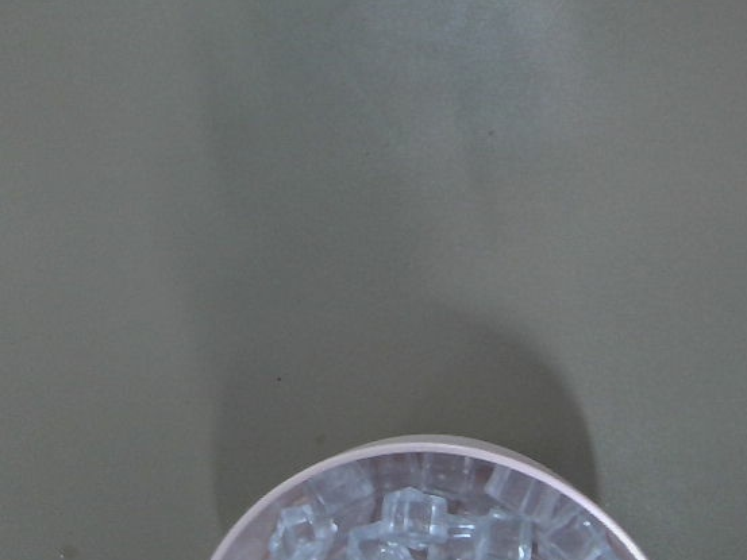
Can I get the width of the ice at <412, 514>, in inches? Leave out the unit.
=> 1.1
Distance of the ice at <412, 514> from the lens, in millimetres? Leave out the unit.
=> 278
